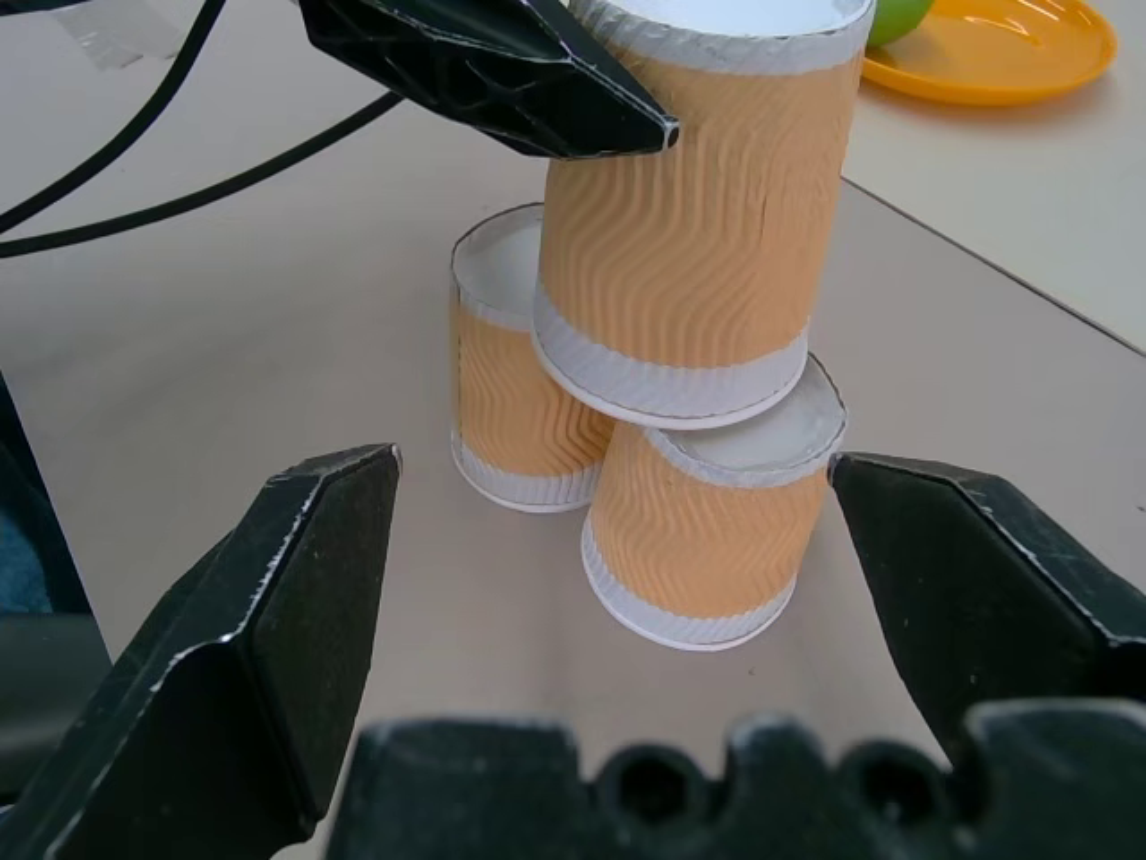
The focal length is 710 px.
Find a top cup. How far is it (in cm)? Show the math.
Location: (683, 255)
Endpoints: (547, 185), (829, 222)
Size in pixels = sqrt((829 - 547)^2 + (222 - 185)^2) = 284 px
Actual size ≈ 5.8 cm
Depth = focal length * actual size / size in pixels = 710 * 5.8 / 284 = 14.5 cm
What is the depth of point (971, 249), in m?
0.34
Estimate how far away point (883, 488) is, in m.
0.09
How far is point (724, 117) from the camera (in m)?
0.12
